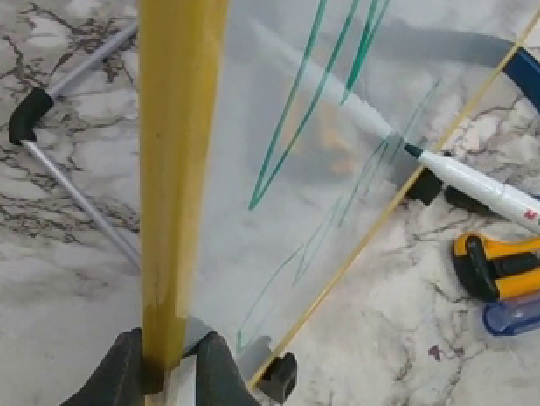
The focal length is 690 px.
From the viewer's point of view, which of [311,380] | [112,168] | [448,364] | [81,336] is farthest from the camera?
[448,364]

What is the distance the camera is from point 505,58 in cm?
43.2

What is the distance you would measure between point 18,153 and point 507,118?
0.297 meters

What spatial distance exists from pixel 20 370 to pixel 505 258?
263 millimetres

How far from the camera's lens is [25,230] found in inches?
11.00

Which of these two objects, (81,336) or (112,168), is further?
(112,168)

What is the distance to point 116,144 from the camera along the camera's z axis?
1.016 ft

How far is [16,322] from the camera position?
268mm

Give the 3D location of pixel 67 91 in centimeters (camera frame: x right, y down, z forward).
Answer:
(-9.1, -5.0, 30.4)

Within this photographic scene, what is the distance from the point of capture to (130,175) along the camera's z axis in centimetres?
30.9

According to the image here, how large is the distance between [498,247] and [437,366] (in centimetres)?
7.5

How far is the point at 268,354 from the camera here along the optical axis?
308 mm

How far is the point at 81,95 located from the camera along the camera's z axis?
30.7 centimetres

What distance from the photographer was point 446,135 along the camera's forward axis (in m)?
0.403

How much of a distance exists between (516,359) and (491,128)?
13.8cm

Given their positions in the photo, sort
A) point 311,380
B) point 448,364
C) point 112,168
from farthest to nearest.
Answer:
1. point 448,364
2. point 311,380
3. point 112,168

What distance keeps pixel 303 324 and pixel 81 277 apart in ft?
0.369

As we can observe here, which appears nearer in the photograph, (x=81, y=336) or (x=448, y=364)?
(x=81, y=336)

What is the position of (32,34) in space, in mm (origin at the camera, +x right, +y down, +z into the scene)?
(-106, -75, 303)

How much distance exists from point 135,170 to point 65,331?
80 mm

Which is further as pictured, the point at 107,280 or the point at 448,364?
the point at 448,364

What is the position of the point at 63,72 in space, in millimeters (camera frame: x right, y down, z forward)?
(-93, -58, 306)

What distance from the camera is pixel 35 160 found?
28.9 cm
